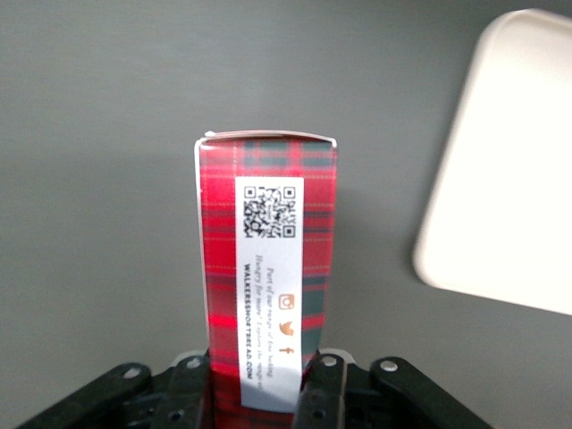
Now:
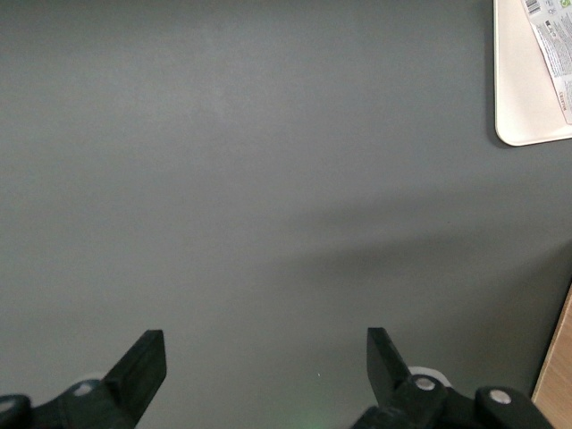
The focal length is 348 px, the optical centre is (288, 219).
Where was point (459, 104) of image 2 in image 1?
[382, 202]
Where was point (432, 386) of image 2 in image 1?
on the gripper
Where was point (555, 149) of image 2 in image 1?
[481, 309]
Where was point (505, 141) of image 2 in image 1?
[424, 276]
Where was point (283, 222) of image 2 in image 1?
[69, 276]
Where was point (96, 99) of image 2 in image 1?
out of view
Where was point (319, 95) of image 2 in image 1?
[183, 107]
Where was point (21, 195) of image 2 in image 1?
out of view
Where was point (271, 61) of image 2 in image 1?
[122, 23]
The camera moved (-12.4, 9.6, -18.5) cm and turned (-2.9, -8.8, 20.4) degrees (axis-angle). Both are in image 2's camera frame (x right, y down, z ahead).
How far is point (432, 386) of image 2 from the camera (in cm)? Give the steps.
Match in image 1: it moves with the camera, so can't triangulate
Depth by eye ≈ 10.1 cm
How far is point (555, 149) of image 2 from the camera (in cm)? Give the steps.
Match in image 1: (481, 309)
Lens distortion: small
Without the rotation = (481, 309) rotated by (2.9, 8.8, -20.4) degrees = (574, 210)
Disparity in y = 210 - 149 = 61 px
Pixels from centre = 210 - 219 = -9 px
Depth = (focal length * move down - pixels from centre * move ahead) / disparity = (348 * 9.6 - (-9) * (-18.5)) / 61 = (3340.8 - 166.5) / 61 = 3174.3 / 61 = 52.0 cm
